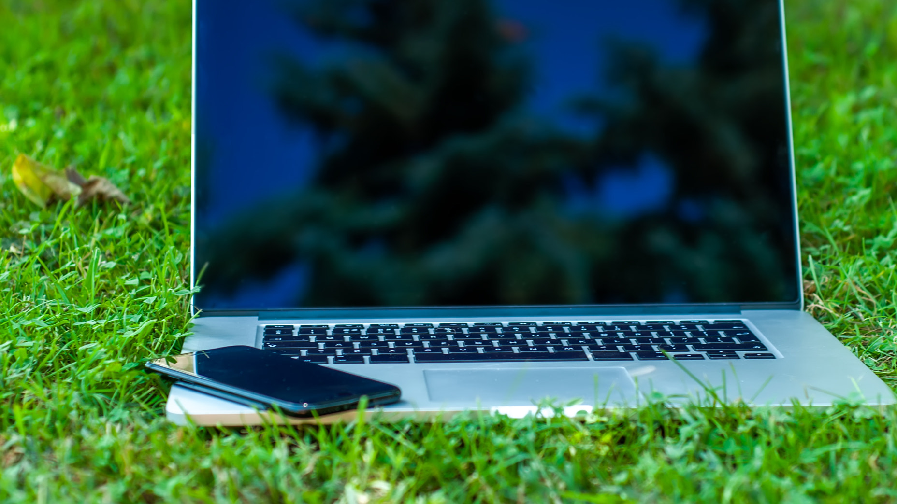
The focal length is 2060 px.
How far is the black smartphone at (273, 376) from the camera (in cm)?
107.6
